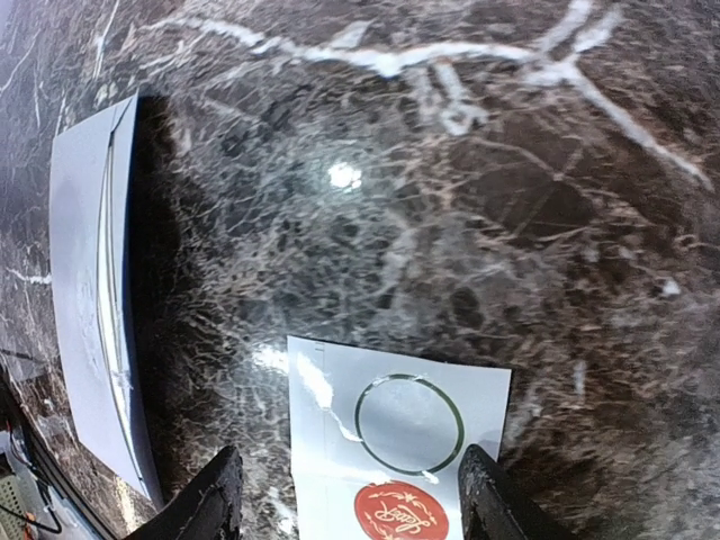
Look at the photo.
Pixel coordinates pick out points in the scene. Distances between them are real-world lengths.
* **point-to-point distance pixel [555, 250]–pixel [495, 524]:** 6.3 cm.
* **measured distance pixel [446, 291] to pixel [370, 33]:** 7.6 cm.
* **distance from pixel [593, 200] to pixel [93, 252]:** 20.7 cm.
